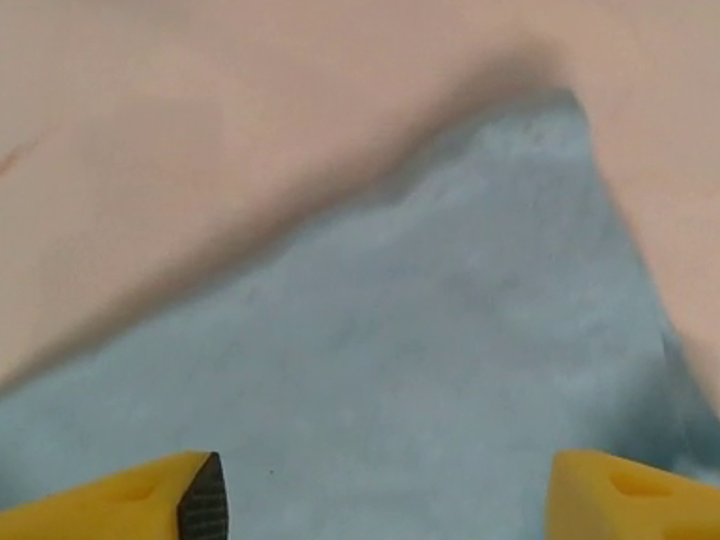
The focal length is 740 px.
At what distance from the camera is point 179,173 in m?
0.169

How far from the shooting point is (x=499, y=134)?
18.7 cm

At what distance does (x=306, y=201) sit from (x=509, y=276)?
0.190 feet

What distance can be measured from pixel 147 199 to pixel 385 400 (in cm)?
7.7

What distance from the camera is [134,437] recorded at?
17.6 centimetres

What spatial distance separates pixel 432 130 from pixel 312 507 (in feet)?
0.327

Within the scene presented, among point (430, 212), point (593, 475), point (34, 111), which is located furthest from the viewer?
point (430, 212)

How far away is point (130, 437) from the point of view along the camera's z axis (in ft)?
0.577

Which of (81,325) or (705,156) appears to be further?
(705,156)

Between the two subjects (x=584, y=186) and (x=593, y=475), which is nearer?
(x=593, y=475)

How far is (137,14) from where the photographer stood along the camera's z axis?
161 millimetres

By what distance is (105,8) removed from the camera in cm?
15.9

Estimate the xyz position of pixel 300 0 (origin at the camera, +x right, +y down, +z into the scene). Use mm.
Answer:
(-14, -63, 170)

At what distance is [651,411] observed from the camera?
0.214 metres

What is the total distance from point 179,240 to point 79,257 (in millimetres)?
22

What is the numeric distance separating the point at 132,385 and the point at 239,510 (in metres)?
0.041

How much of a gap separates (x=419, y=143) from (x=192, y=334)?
7.2 centimetres

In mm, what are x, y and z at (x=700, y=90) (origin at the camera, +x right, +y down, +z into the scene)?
(96, -50, 202)

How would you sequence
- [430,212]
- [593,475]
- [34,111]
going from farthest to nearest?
[430,212]
[34,111]
[593,475]

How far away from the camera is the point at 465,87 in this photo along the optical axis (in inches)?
7.24

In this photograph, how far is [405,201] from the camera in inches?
7.25

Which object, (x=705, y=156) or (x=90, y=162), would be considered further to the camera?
(x=705, y=156)

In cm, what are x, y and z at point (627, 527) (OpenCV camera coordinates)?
(2.6, 2.5, 7.2)
